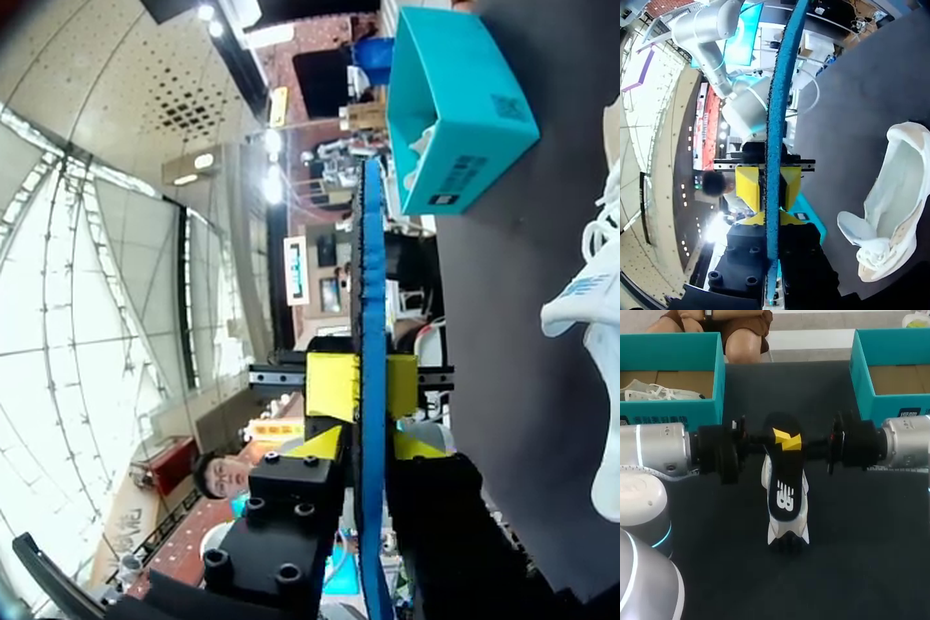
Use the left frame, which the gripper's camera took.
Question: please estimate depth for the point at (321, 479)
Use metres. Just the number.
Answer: 0.07

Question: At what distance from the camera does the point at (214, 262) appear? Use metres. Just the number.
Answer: 6.54

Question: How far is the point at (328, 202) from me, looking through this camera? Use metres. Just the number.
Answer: 6.56

